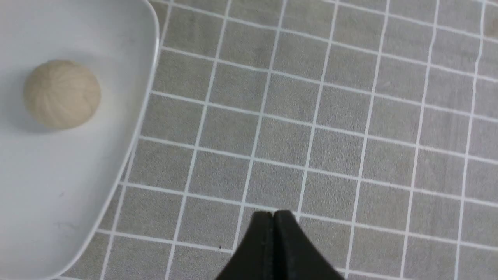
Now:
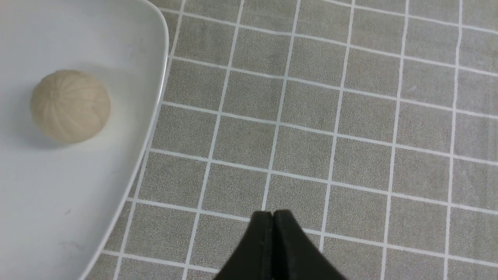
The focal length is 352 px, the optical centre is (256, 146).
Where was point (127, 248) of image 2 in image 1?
[118, 227]
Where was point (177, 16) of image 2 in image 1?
[167, 6]
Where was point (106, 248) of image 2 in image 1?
[99, 227]
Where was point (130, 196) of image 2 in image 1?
[121, 180]
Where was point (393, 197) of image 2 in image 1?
[362, 182]
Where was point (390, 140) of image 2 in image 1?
[363, 132]
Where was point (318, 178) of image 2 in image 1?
[296, 165]
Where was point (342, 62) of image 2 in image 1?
[323, 56]
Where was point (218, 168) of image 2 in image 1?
[204, 154]
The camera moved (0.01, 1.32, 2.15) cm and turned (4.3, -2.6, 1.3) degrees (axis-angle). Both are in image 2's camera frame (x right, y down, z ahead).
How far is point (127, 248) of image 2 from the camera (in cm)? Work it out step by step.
Same point in image 1: (118, 227)
Lens distortion: small
With the camera's turn undone = (118, 227) rotated by (-4.3, 2.6, -1.3) degrees = (136, 257)
Disparity in x = 136 - 127 = 9 px, too small to triangulate
Estimated depth ≈ 26.4 cm
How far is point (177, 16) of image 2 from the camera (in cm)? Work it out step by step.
Same point in image 1: (167, 6)
Lens distortion: small
With the camera's turn undone = (167, 6) rotated by (-4.3, 2.6, -1.3) degrees = (183, 39)
Disparity in y = 39 - 16 = 23 px
Pixels from centre = 39 - 146 = -107 px
Depth = (focal length × move down - pixels from centre × move ahead) / disparity = (352 × 1.32 - (-107) × 2.15) / 23 = (464.64 - (-230.05)) / 23 = 694.69 / 23 = 30.2 cm
